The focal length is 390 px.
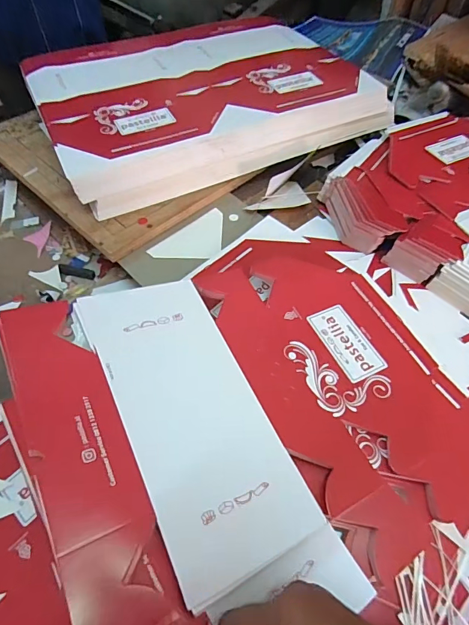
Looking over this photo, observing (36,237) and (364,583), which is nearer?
(364,583)

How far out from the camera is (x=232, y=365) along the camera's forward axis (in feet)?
1.26

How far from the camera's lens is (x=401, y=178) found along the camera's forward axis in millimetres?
565

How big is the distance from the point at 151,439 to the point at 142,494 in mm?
42

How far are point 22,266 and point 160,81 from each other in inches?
15.65

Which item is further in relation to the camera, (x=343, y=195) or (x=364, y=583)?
(x=343, y=195)

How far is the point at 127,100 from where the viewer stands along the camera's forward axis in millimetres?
650

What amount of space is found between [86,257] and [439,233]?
19.68 inches

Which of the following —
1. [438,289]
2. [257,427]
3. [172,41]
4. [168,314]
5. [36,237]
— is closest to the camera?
[257,427]

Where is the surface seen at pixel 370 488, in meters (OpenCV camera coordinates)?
(0.119, 0.155, 0.345)

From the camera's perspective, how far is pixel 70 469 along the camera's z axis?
0.28 metres

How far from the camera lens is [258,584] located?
28.9cm

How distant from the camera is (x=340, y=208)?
1.841 feet

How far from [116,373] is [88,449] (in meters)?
0.07

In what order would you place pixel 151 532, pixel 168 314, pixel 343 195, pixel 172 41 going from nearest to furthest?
pixel 151 532 → pixel 168 314 → pixel 343 195 → pixel 172 41

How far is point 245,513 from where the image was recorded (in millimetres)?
303

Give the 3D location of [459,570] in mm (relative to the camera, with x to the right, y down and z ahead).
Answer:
(193, 222, 338)

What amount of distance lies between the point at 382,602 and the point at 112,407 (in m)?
0.27

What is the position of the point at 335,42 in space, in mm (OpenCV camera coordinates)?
(240, -644, 936)

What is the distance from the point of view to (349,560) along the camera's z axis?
1.037 feet

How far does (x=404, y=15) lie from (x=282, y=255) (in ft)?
2.56

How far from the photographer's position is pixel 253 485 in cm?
31.6

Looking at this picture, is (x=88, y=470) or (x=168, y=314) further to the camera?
(x=168, y=314)
